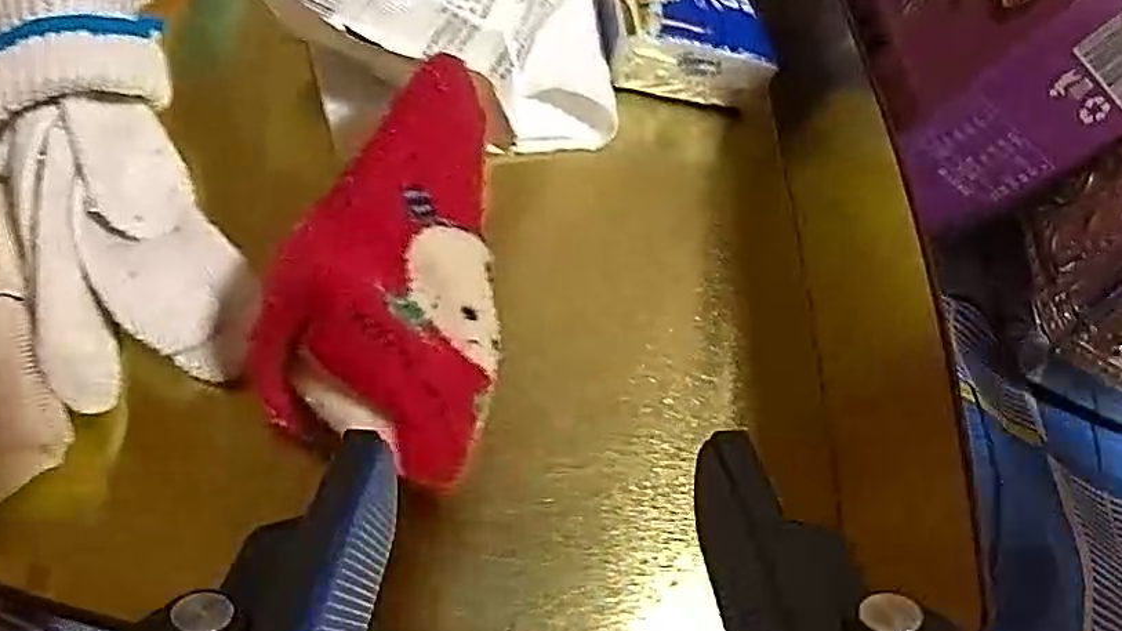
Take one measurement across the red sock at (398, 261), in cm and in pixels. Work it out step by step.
Physical size ≈ 4.2 cm
Opposite edges: (296, 227), (490, 292)
Size in the image = √((490 − 296)² + (292 − 227)²) = 205 px
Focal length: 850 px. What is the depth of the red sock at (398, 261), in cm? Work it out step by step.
Distance from the camera = focal length × physical size ÷ size in the image = 850 × 4.2 ÷ 205 = 17.4 cm
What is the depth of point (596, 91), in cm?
24.8
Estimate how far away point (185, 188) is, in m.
0.194
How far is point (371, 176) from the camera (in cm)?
17.5
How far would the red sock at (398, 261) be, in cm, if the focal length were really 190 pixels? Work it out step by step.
Distance from the camera = focal length × physical size ÷ size in the image = 190 × 4.2 ÷ 205 = 3.9 cm
